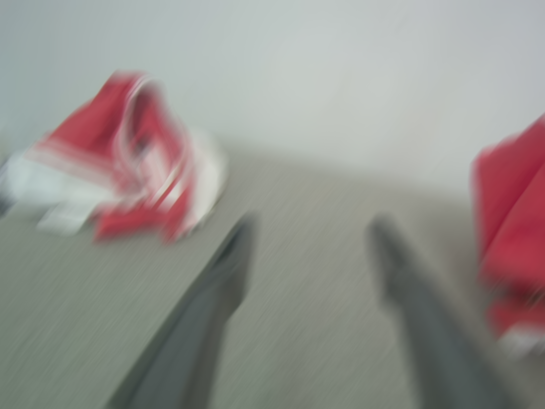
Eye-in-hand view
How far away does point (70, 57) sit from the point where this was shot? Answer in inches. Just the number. 26.8
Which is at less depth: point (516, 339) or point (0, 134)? point (516, 339)
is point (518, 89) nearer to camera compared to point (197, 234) No.
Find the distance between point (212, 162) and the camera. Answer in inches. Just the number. 12.6
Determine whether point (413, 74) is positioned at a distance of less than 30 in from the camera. Yes.
